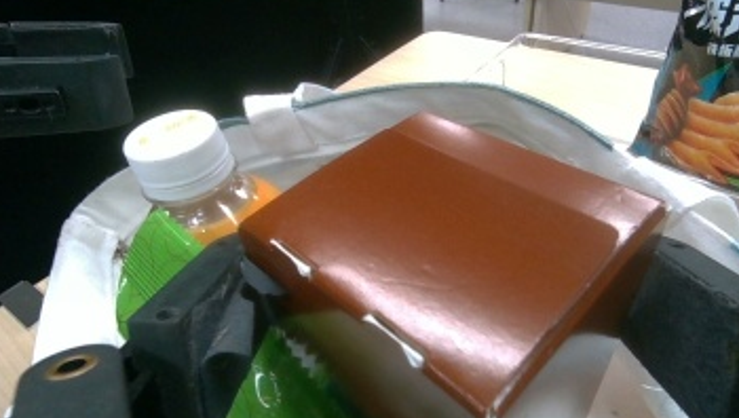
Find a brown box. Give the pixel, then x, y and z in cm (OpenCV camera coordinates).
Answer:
(448,254), at (1.2, 0.7, 6.7)

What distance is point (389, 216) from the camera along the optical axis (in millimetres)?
75

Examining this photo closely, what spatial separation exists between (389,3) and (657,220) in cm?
146.6

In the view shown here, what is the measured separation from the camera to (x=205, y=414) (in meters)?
0.071

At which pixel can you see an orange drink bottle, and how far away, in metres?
(188,180), 0.150 metres

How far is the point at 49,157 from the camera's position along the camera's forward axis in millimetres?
1037

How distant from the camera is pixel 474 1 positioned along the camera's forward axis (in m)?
2.375

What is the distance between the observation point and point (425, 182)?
0.263 feet

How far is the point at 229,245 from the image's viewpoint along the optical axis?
0.088 meters

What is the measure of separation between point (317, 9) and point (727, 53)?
1359 mm

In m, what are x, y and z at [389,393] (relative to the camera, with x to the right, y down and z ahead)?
(0.003, 0.028, 0.068)

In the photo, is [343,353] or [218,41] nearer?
[343,353]

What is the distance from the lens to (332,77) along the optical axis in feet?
5.084

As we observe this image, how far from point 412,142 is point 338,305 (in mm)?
39

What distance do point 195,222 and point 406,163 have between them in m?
0.099

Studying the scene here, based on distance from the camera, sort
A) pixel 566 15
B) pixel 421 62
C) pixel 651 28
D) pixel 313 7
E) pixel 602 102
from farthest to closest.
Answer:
pixel 651 28 > pixel 566 15 > pixel 313 7 > pixel 421 62 > pixel 602 102

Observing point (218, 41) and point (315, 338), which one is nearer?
point (315, 338)

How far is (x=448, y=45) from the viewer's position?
1.929ft

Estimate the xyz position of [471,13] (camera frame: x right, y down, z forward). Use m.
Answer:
(0.504, -0.956, 2.248)

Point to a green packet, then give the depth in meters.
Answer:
[300, 412], 0.112 meters
